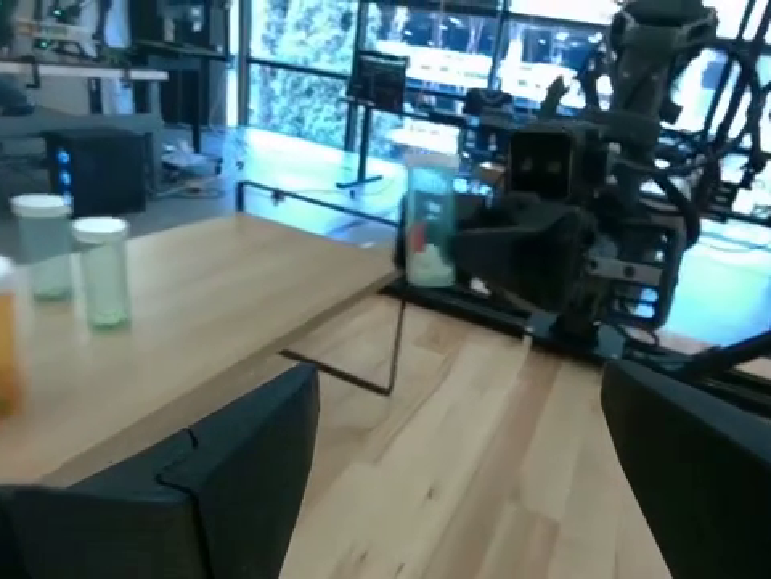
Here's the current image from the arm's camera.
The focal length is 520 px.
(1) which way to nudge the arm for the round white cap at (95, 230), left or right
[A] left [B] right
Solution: [A] left
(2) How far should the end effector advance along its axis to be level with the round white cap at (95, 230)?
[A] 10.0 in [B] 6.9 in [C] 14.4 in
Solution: [B] 6.9 in
